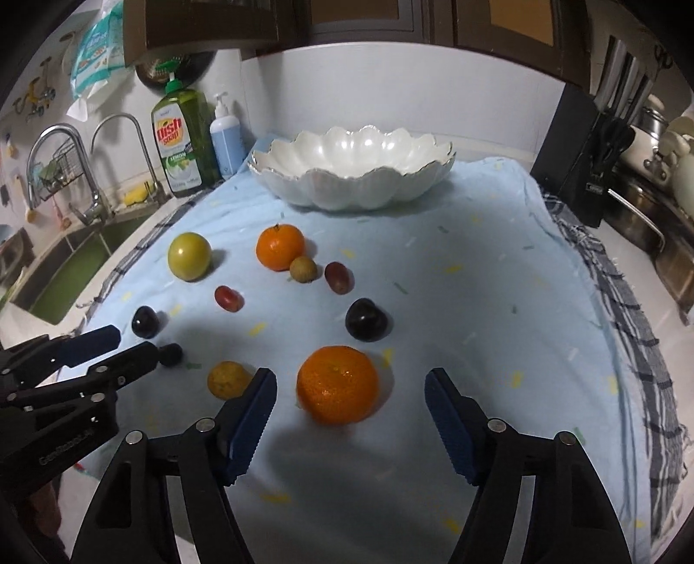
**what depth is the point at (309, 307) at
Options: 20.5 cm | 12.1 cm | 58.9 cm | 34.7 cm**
20.5 cm

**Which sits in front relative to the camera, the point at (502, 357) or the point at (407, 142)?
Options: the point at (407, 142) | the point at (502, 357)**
the point at (502, 357)

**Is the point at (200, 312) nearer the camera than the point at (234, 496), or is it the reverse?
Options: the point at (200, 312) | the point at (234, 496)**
the point at (234, 496)

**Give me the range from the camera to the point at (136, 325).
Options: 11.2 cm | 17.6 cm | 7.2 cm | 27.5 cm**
17.6 cm

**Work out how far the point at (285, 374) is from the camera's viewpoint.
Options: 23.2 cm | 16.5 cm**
16.5 cm

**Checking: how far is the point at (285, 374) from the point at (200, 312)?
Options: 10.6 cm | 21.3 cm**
10.6 cm

